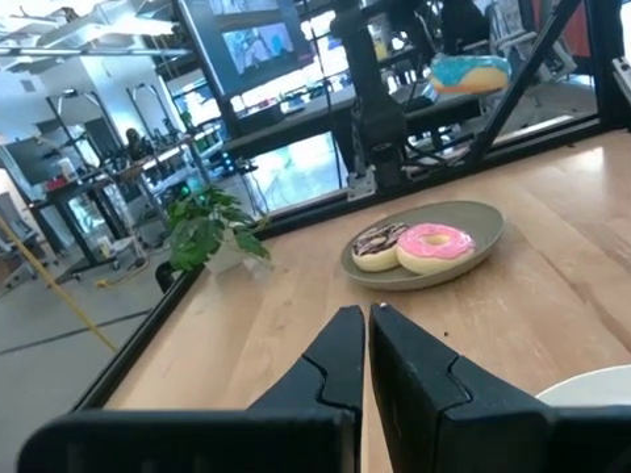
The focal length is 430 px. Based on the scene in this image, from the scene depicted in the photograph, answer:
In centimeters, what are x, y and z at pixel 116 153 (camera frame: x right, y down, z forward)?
(-180.4, -75.6, 387.4)

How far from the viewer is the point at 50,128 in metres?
4.01

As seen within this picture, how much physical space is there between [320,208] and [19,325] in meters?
3.59

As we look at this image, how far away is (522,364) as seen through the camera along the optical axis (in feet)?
1.00

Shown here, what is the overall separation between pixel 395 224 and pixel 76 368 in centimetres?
241.7

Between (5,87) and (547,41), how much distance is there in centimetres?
492.2

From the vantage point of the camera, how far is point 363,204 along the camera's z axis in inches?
29.32

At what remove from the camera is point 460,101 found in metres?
1.01

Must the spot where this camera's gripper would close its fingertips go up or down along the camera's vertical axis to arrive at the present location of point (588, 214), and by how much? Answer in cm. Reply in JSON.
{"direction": "up", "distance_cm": 4.4}

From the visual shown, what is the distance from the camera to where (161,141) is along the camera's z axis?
420.2 centimetres

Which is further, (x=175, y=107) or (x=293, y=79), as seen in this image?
(x=175, y=107)

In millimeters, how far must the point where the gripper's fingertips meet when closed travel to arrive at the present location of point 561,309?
301

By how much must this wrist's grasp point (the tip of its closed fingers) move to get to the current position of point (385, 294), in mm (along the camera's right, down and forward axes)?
(64, 43, 350)

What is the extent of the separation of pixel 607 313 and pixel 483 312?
9.4 centimetres

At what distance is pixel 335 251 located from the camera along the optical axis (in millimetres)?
614

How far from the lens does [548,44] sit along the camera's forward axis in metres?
0.60

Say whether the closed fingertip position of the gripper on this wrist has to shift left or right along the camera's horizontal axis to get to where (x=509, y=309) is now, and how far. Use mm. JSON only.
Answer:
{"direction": "right", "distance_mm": 156}

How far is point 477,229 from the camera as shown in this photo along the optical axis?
49.7cm

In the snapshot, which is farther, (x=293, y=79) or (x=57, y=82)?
(x=57, y=82)

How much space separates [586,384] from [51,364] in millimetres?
2927

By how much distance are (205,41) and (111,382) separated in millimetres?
917

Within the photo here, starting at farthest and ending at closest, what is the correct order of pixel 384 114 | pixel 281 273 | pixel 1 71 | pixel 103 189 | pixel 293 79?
pixel 1 71, pixel 103 189, pixel 293 79, pixel 384 114, pixel 281 273

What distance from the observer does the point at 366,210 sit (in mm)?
730

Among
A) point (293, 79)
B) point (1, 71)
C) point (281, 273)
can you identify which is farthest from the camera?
point (1, 71)

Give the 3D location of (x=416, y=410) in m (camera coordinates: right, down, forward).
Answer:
(0.017, 0.029, 0.070)

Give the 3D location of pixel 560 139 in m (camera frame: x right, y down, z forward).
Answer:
(0.390, -0.154, 0.668)

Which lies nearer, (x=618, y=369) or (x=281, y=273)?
(x=618, y=369)
